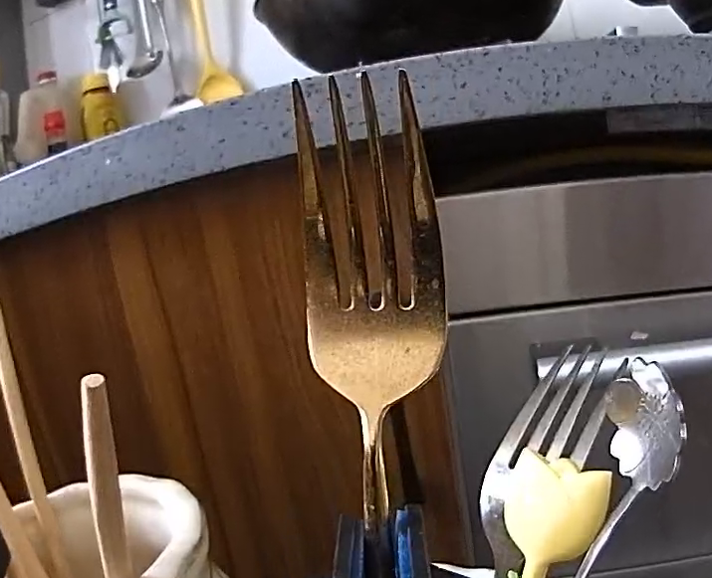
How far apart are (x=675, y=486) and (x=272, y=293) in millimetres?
311

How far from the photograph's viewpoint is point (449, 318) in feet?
1.259

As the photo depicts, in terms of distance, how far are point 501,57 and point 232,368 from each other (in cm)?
26.3

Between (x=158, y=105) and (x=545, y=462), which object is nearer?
(x=545, y=462)

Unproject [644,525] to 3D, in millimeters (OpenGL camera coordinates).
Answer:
(210, -167, -385)

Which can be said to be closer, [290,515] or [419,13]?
[290,515]

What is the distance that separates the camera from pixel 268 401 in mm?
412

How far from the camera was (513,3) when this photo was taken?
56.2 centimetres

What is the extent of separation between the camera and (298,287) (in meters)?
0.393

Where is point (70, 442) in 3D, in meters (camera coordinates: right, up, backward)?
(-0.234, -0.117, -0.449)

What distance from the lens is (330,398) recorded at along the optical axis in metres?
0.404

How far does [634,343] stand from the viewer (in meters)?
0.363

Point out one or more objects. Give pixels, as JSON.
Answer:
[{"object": "gold fork", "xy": [368, 280]}]

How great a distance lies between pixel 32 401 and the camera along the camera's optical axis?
44.8cm

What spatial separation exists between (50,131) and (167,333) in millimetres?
605

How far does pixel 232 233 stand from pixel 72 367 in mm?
172

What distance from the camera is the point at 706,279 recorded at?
34.8 cm

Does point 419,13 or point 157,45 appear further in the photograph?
point 157,45
